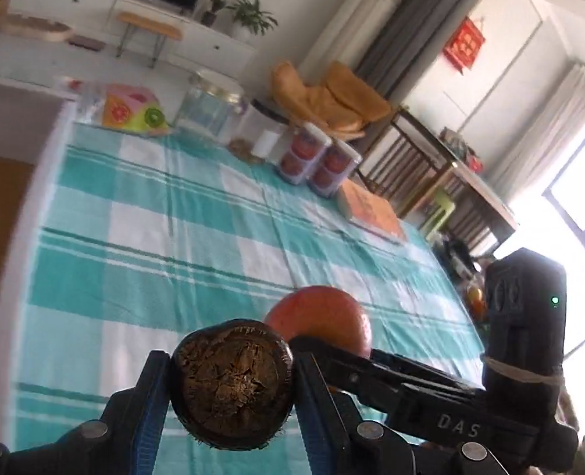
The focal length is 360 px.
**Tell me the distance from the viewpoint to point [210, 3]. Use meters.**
2.38 m.

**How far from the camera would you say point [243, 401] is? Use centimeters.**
10 cm.

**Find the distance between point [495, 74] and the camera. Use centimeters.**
260 cm.

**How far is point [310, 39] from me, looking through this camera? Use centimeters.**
285 cm.

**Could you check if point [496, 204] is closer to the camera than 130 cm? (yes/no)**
No.

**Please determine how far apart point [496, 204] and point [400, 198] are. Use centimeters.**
82 cm.

